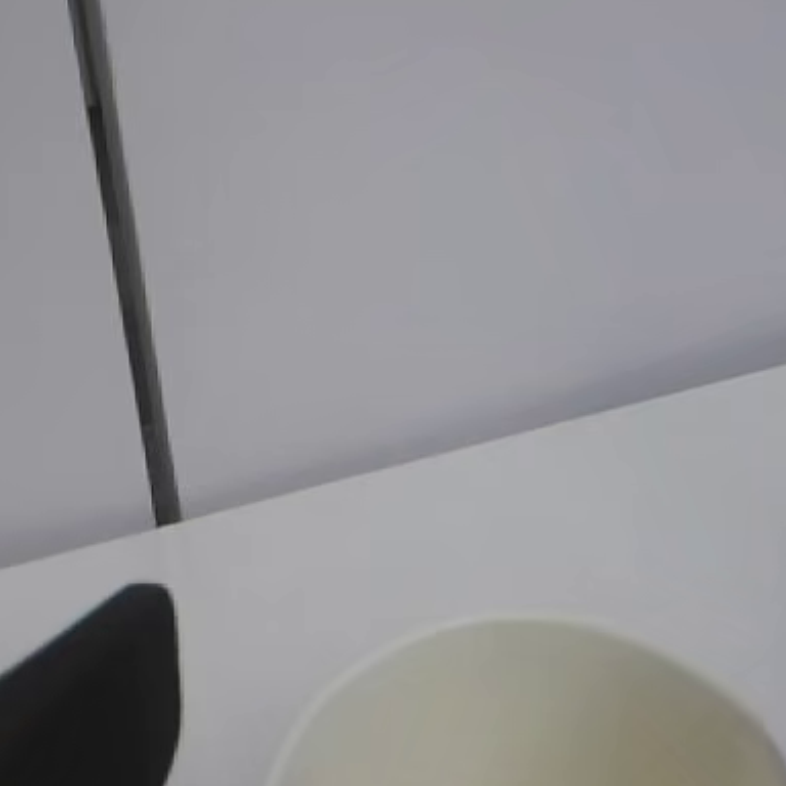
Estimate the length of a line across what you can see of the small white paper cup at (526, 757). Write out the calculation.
Actual span ≈ 7.1 cm
Opposite edges: (283, 757), (780, 757)
Span in pixels = 780 − 283 = 497 px
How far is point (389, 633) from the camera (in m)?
0.289
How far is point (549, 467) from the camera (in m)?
0.369
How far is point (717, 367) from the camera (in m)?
0.447
